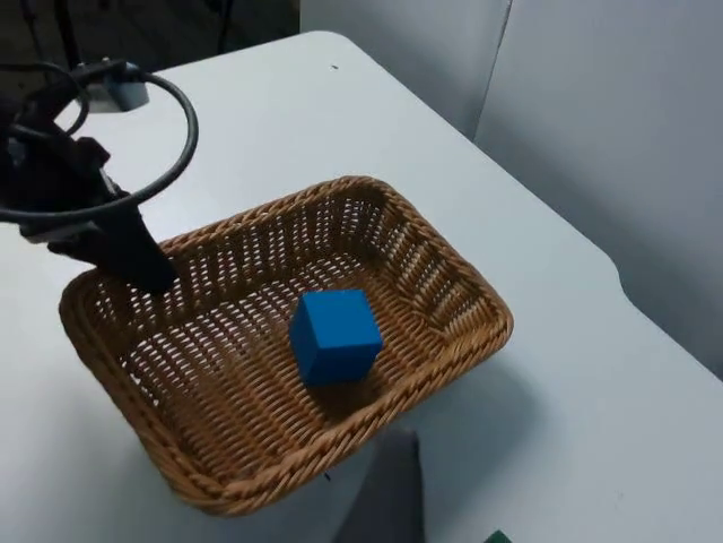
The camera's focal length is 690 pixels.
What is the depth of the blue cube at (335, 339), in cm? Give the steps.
Real span ≈ 7.2 cm
Endpoints: (329, 291), (341, 381)
Span in pixels = √((341 − 329)² + (381 − 291)²) = 91 px
Depth = focal length × real span / span in pixels = 690 × 7.2 / 91 = 54.6 cm
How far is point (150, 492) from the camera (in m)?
0.482
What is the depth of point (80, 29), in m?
2.205
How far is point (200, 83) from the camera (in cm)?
79.8
